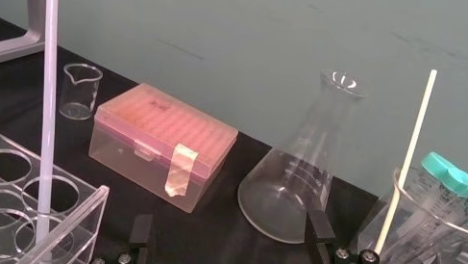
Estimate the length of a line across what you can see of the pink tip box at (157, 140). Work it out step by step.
True size ≈ 9.2 cm
Opposite edges: (135, 182), (179, 100)
Size in the image = √((179 - 135)² + (182 - 100)²) = 93 px
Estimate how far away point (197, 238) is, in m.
0.317
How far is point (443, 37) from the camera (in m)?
0.613
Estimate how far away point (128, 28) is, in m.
0.804
